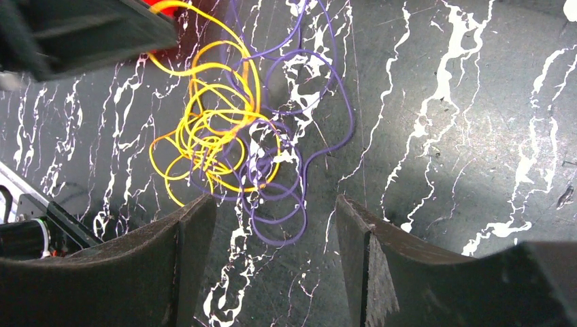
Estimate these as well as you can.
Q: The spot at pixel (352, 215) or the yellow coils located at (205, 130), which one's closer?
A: the spot at pixel (352, 215)
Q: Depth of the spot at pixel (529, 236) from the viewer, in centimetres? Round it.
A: 18 centimetres
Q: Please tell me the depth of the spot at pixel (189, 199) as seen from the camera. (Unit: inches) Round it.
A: 12 inches
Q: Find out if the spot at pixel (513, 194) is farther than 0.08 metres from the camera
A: yes
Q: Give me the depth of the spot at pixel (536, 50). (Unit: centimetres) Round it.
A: 18 centimetres
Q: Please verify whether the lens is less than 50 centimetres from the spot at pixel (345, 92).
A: yes
